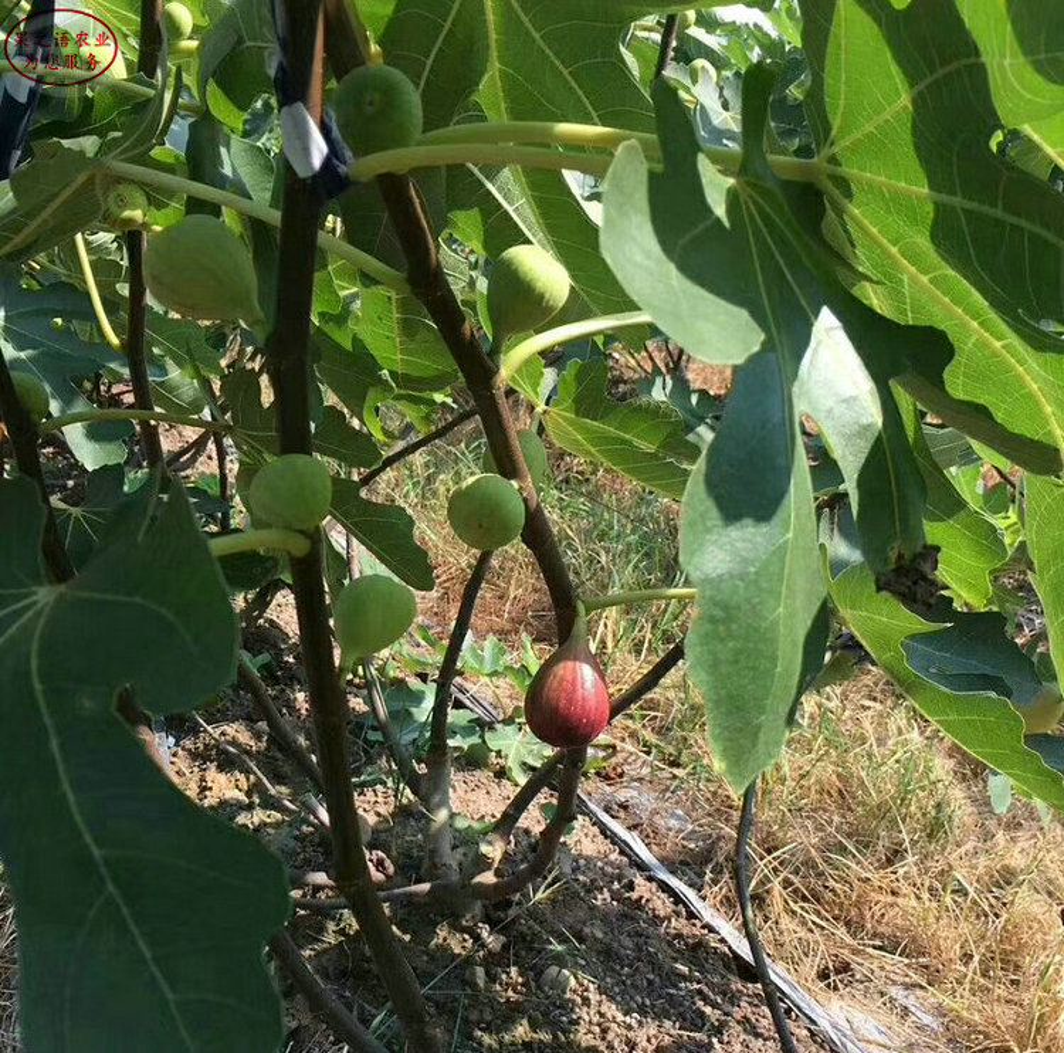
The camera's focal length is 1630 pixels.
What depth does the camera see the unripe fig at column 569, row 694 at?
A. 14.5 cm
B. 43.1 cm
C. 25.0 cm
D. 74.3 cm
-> D.
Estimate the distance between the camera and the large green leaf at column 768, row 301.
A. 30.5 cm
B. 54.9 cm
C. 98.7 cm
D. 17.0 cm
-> B.
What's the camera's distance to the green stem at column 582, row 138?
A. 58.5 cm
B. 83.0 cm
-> A.
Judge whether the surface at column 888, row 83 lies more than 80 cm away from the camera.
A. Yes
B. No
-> B.
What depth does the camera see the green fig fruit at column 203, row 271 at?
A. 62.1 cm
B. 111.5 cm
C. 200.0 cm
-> A.
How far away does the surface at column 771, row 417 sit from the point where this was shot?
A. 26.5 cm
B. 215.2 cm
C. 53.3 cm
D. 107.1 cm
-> C.
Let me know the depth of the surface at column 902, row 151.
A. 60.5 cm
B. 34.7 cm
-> A.
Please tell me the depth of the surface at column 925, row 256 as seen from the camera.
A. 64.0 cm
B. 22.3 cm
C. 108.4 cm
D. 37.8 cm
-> A.
